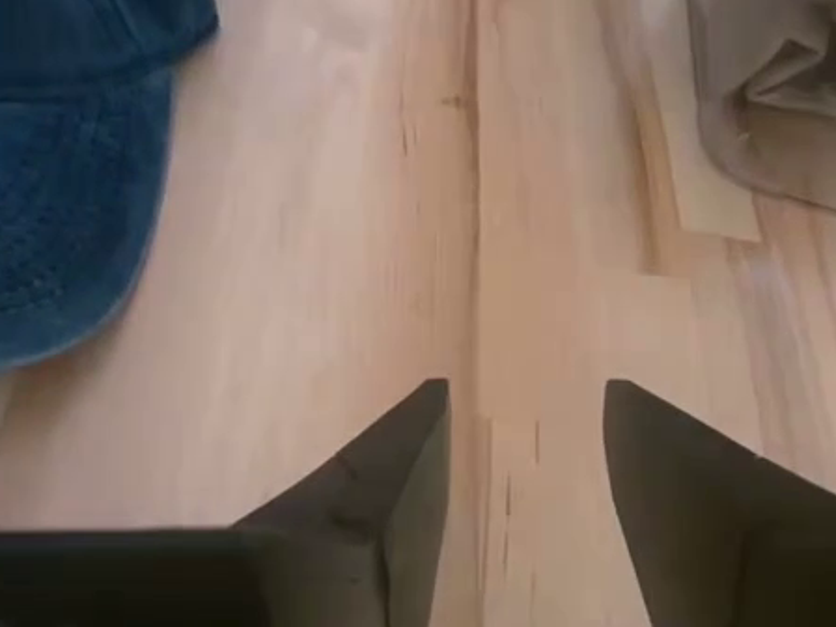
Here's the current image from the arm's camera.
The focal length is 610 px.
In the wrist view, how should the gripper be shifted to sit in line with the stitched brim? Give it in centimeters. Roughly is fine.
left by 15 cm; up by 3 cm
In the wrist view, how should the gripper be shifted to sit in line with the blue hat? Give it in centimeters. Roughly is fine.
left by 15 cm; up by 6 cm
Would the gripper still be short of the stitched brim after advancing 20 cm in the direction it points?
no
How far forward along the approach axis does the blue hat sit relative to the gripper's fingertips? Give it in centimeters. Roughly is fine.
11 cm
